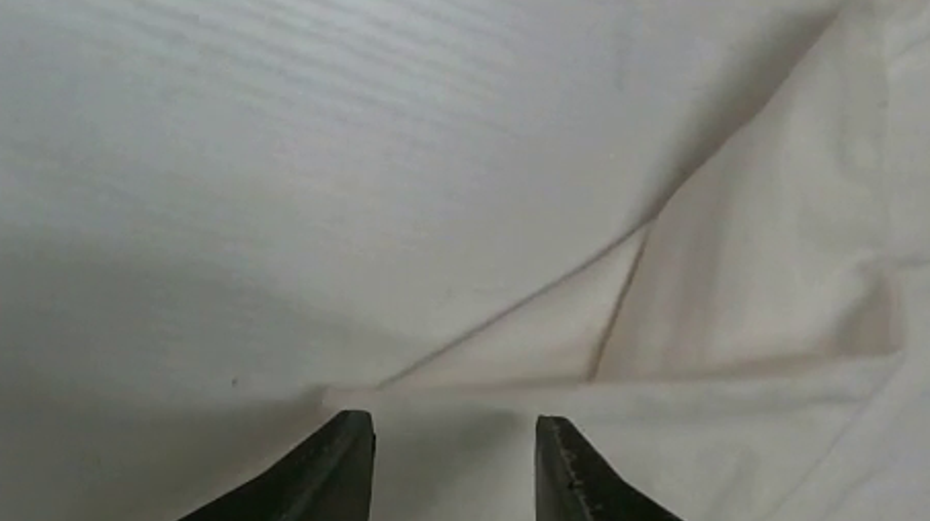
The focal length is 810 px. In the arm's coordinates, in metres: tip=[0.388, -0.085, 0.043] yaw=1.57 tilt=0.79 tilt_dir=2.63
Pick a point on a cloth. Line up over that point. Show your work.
Cloth: pixel (871, 339)
Going straight down, the gripper lands at: (396, 394)
Offset right in the image: about 0.107 m
Offset up in the image: about 0.009 m
Image right, in the arm's axes = (cos(yaw), sin(yaw)) = (cos(1.57), sin(1.57)) = (0.001, 1.000)
Image up, in the arm's axes = (-sin(yaw), cos(yaw)) = (-1.000, 0.001)
Move = offset right * image right + offset up * image up = 0.107 * (0.001, 1.000) + 0.009 * (-1.000, 0.001) = (-0.009, 0.107) m
Target = tip + move = (0.388, -0.085) + (-0.009, 0.107) = (0.379, 0.022) m
Length of the move = sqrt((-0.009)^2 + 0.107^2) = 0.107 m
Already lined up (within 0.02 m)? 0.107 >= 0.02, so no
